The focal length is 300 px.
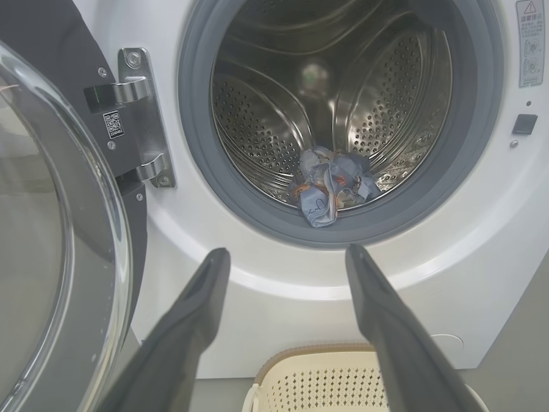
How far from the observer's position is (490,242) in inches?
14.24

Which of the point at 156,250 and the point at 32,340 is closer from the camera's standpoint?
the point at 32,340

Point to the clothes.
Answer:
[333, 183]

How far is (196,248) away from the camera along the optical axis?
1.281ft

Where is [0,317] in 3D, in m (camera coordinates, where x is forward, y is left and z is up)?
(0.193, 0.174, -0.070)

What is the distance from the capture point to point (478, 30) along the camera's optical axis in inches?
10.02

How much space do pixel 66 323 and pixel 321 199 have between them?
310mm

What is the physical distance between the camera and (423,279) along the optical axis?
39.6cm

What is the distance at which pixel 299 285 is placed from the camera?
42.6cm

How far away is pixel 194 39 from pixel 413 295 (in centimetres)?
41.0

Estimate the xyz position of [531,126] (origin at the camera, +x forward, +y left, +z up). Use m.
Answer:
(0.299, -0.278, 0.086)

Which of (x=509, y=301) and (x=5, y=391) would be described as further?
(x=509, y=301)

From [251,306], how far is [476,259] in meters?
0.31

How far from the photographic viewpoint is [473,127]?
0.994ft

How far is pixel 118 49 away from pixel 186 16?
7.0 centimetres

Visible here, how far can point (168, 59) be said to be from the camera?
281 millimetres

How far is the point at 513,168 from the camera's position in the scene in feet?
1.07

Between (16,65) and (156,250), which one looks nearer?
(16,65)
